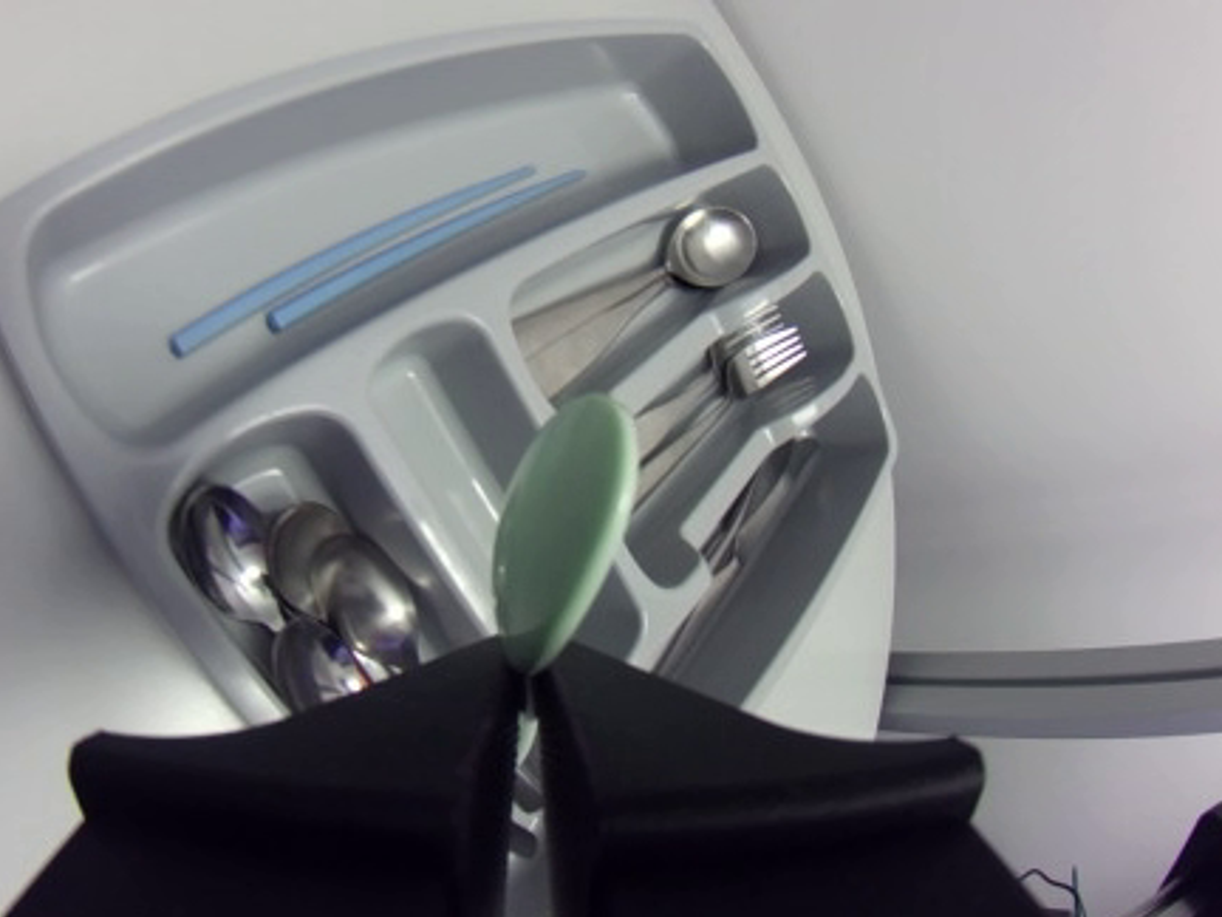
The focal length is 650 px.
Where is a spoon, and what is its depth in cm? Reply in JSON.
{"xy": [366, 598], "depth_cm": 18.5}
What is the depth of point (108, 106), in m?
0.15
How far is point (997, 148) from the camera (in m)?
0.38
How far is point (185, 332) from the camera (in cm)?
16.8
